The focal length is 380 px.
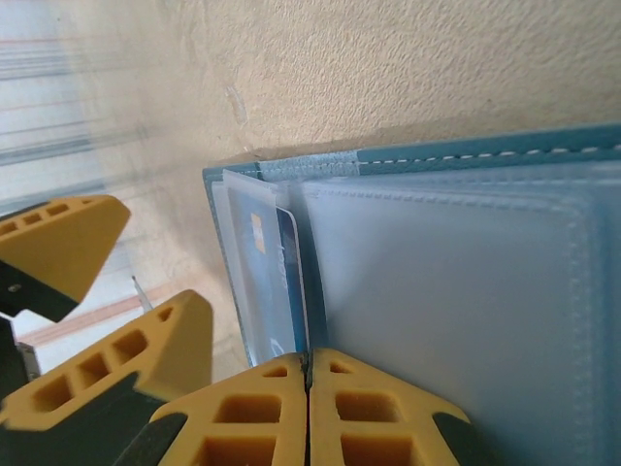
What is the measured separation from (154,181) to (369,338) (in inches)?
8.51

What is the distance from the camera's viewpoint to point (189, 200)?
0.198 metres

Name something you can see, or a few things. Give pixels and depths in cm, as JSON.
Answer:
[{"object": "dark blue plastic card", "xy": [289, 282], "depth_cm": 9.7}]

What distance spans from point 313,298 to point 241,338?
0.111 m

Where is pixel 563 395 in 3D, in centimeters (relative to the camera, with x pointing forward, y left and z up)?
(5.2, -3.5, -2.3)

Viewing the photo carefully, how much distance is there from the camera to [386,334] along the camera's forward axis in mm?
78

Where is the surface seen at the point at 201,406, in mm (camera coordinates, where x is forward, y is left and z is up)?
(66, 19, -30)

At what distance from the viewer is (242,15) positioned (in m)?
0.098

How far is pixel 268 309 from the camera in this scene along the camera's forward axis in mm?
117

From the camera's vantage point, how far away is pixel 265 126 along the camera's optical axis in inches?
4.19

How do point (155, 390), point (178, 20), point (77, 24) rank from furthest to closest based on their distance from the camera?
1. point (77, 24)
2. point (178, 20)
3. point (155, 390)

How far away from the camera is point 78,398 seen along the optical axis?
0.353 feet

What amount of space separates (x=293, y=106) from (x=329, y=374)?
0.201 feet

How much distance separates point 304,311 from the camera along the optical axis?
94 millimetres

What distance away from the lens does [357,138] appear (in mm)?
76

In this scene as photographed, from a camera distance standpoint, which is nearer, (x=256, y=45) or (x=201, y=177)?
(x=256, y=45)

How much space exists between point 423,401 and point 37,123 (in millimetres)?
700

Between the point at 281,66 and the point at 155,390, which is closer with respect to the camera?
the point at 281,66
